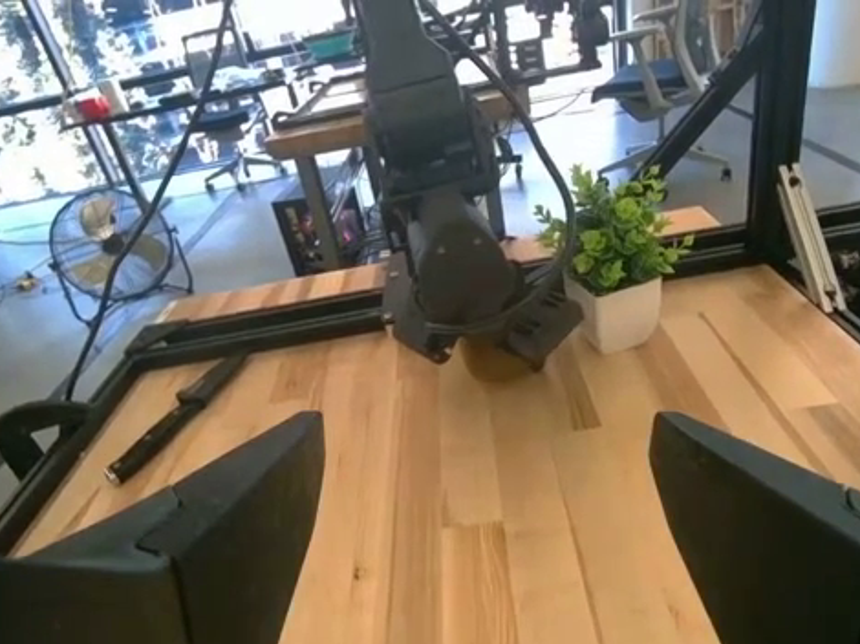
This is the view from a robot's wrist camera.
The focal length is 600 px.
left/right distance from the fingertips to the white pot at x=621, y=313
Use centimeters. 14.3 centimeters to the right.
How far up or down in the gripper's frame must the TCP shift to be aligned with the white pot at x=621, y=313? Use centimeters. 10.4 centimeters down.
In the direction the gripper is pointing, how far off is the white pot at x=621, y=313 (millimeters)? 399 millimeters.
